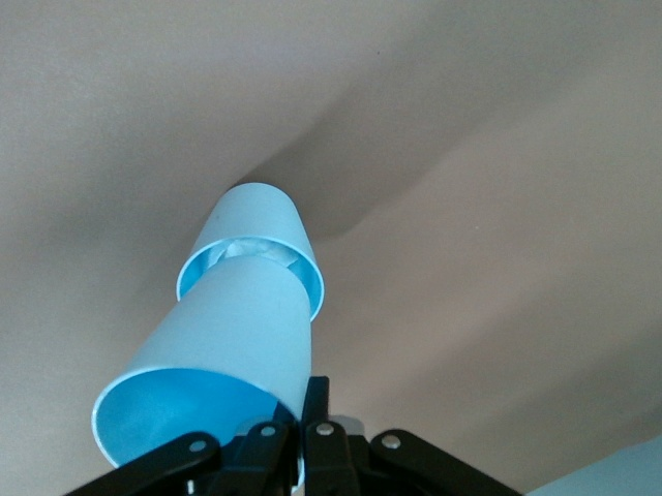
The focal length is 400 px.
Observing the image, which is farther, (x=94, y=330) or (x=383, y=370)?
(x=383, y=370)

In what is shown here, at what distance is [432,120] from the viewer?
256mm

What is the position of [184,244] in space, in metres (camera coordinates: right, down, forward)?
(-0.107, -0.004, 0.287)

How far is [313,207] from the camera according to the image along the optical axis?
0.28m

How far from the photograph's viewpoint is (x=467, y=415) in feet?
1.51

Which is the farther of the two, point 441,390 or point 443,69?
point 441,390

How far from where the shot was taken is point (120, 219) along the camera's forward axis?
270 millimetres

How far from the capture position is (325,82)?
235 millimetres

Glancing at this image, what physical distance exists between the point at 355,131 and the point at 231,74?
8.1 cm

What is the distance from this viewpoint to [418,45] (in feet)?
0.75

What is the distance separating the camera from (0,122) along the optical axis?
0.23 m

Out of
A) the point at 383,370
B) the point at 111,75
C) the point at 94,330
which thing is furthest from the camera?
the point at 383,370

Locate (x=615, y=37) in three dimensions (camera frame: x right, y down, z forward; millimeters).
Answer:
(170, -128, 239)

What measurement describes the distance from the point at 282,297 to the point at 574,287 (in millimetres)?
306

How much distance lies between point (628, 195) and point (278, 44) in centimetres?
28.2

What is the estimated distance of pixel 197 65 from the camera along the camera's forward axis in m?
0.22

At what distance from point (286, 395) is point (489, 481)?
0.06 meters
